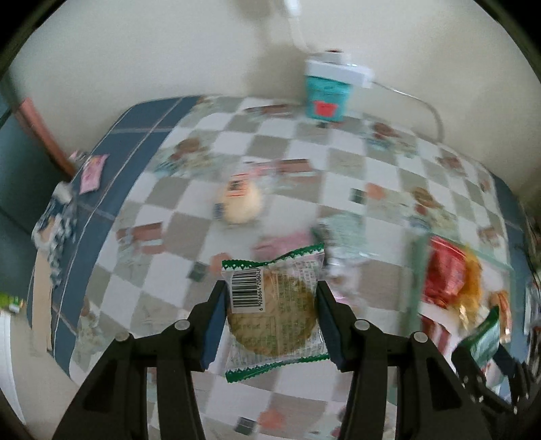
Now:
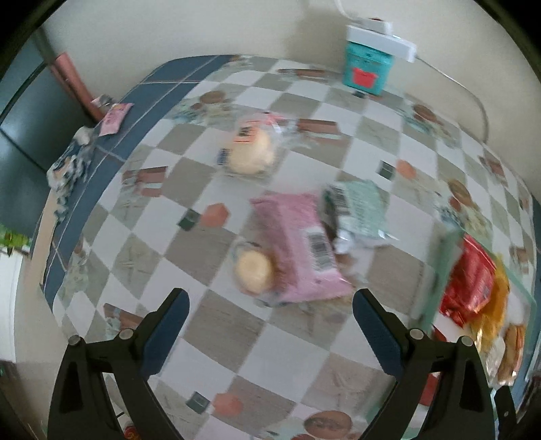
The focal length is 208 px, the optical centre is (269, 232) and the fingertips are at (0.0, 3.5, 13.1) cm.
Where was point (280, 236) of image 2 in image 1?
[284, 274]
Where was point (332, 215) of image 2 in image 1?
[322, 247]
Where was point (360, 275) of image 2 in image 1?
[353, 289]
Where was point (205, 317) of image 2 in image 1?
[233, 353]
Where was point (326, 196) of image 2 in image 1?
[313, 232]
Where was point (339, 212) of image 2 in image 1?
[327, 244]
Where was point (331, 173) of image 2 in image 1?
[313, 210]
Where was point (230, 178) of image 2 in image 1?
[227, 229]
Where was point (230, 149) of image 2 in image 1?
[225, 204]
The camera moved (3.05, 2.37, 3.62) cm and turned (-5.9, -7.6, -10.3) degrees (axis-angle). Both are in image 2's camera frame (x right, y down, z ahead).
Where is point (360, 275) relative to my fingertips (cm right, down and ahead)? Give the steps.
Same point in image 1: (353, 289)
Lens distortion: small
Without the rotation = (353, 289) rotated by (5.9, 7.6, 10.3) degrees = (374, 286)
Parallax in x = 374 - 360 = 14 px
Pixels from centre = 374 - 269 = 105 px
Depth = (focal length × move right - pixels from centre × move ahead) / parallax = (208 × 3.05 - 105 × 3.62) / 14 = (634.4 - 380.1) / 14 = 254.3 / 14 = 18.2 cm
Right of the camera ≈ 8.6 cm
Down from the camera ≈ 4.1 cm
From the fingertips = (right, down, depth) - fingertips = (8.6, 4.1, 18.2) - (0.0, 3.5, 13.1) = (8.6, 0.6, 5.1) cm
Would the fingertips close on that exact spot? no
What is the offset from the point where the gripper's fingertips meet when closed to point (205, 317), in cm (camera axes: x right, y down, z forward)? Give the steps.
Same point in image 1: (233, 353)
Lens distortion: noticeable, but triangulation still works here
Without the rotation = (233, 353) rotated by (5.9, 7.6, 10.3) degrees = (244, 319)
Parallax in x = 244 - 205 = 39 px
Pixels from centre = 244 - 269 = -25 px
Depth = (focal length × move right - pixels from centre × move ahead) / parallax = (208 × 3.05 - (-25) × 3.62) / 39 = (634.4 - (-90.5)) / 39 = 724.9 / 39 = 18.6 cm
Right of the camera ≈ -6.4 cm
Down from the camera ≈ 8.3 cm
From the fingertips = (right, down, depth) - fingertips = (-6.4, 8.3, 18.6) - (0.0, 3.5, 13.1) = (-6.4, 4.8, 5.5) cm
Would the fingertips close on that exact spot? no
